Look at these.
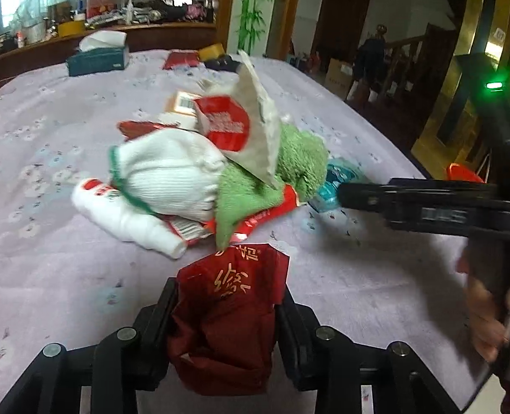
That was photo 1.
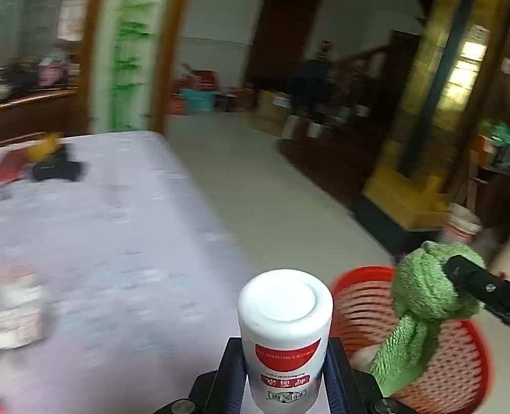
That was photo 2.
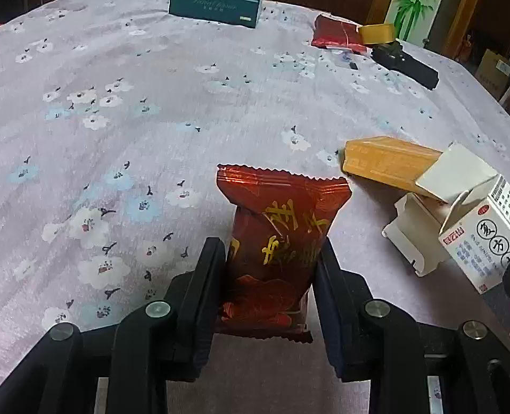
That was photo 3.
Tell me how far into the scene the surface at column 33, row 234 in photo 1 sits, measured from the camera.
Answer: Looks like 15.2 centimetres.
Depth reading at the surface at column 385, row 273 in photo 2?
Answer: Somewhere near 35.3 centimetres.
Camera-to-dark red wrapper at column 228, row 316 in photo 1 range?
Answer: Somewhere near 9.1 centimetres.
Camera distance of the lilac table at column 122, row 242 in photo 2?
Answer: Depth: 36.7 centimetres.
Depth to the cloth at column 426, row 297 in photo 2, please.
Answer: Maybe 17.5 centimetres.
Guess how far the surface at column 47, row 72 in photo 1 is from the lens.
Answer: About 47.6 centimetres.
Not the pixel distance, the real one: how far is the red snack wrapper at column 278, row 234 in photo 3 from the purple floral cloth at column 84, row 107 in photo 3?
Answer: Close to 23.6 centimetres.
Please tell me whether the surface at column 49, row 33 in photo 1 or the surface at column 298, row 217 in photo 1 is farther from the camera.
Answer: That would be the surface at column 49, row 33 in photo 1.
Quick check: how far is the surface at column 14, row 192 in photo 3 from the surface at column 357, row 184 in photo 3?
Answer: Approximately 25.2 centimetres.
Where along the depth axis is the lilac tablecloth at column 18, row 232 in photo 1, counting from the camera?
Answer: Close to 14.9 centimetres.
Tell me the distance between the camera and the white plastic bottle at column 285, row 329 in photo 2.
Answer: The white plastic bottle at column 285, row 329 in photo 2 sits about 8.6 centimetres away.
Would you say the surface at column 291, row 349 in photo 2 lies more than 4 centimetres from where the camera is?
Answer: Yep
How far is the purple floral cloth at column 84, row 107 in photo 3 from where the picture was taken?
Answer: Close to 25.2 centimetres.
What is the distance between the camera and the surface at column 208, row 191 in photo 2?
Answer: It's roughly 220.6 centimetres from the lens.
